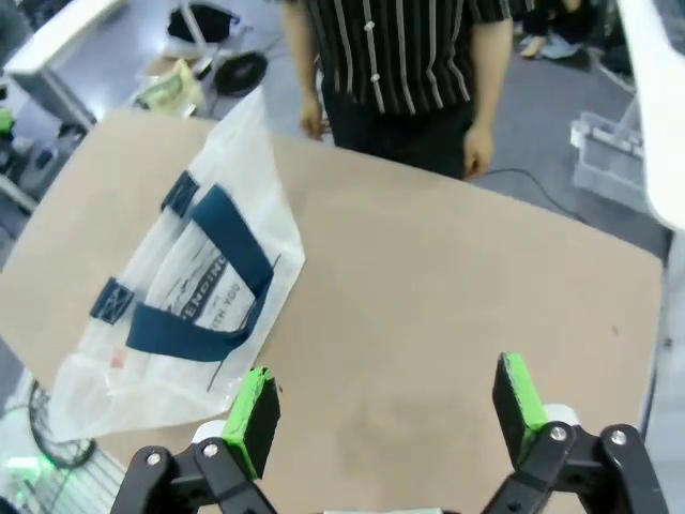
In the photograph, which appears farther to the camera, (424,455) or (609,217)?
(609,217)

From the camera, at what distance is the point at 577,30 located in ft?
5.089

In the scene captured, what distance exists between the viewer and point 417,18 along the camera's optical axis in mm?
474

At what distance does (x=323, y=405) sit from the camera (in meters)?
0.462

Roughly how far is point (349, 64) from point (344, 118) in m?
0.129

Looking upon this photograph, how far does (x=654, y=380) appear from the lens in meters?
1.086

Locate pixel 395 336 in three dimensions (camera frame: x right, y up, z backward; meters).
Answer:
(0.074, -0.086, -0.483)

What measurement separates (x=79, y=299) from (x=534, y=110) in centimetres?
211.4

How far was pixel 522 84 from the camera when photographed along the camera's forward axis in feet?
6.174

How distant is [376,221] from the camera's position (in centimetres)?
56.6

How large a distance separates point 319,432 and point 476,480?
0.198 meters

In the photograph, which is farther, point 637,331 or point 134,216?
point 134,216

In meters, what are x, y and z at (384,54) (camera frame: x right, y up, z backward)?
(0.074, 0.329, -0.535)

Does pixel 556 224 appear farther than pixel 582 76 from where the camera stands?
No

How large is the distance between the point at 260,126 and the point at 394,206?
26.5cm

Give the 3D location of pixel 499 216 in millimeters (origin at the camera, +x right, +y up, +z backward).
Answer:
(236, 75, -529)

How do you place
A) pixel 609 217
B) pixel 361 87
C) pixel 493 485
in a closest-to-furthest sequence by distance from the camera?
pixel 493 485, pixel 361 87, pixel 609 217

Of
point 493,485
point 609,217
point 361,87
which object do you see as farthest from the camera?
point 609,217

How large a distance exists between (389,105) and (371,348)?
0.395 m

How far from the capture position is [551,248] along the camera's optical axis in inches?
19.28

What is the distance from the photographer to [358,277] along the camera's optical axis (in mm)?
532

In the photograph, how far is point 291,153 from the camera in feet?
2.200

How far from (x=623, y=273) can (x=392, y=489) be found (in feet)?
1.391
